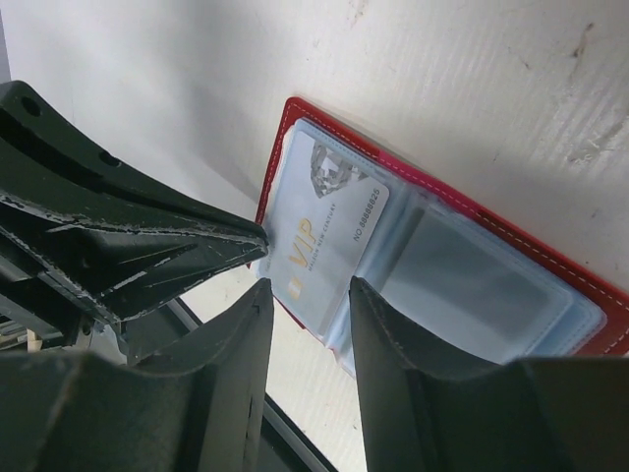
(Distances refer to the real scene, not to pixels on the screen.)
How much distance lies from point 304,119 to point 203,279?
0.304 ft

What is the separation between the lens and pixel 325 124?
167 mm

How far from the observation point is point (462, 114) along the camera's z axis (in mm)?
131

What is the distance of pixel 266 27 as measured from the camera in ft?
0.59

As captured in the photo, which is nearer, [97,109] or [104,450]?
[104,450]

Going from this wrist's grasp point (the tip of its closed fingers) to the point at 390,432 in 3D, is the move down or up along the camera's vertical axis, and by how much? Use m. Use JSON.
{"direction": "down", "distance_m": 0.019}

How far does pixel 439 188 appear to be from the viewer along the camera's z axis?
0.14 metres

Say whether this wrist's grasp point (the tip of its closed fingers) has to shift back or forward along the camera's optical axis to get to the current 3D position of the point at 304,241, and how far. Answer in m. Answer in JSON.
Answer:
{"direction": "forward", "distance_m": 0.037}

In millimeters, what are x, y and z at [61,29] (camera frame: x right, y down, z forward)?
(-228, -191, 341)

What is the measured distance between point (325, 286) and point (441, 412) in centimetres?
13.2

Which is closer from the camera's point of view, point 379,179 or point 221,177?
point 379,179

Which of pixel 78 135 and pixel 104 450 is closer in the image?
pixel 104 450

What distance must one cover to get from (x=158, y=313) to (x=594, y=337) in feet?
1.05

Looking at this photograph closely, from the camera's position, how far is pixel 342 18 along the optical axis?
0.15 metres

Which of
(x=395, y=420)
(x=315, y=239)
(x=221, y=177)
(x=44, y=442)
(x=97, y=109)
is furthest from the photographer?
(x=97, y=109)

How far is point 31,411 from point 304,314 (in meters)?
0.17

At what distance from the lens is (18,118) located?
0.14 meters

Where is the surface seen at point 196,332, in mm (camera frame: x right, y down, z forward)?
(-29, 22, 92)

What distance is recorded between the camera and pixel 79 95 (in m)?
0.35

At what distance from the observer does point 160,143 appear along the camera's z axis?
0.27 m

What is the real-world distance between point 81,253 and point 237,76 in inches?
4.56

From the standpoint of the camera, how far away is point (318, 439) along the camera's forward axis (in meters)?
0.23

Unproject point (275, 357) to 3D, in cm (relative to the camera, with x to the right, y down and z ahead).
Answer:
(-2.5, 7.2, 23.8)

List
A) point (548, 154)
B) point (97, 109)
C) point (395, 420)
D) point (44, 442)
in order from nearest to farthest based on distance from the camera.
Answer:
point (44, 442) → point (395, 420) → point (548, 154) → point (97, 109)

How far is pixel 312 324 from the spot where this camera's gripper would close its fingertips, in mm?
51

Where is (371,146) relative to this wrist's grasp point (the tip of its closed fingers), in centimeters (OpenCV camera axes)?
(2.4, -5.6, 0.4)

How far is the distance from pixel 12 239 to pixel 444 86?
0.16 metres
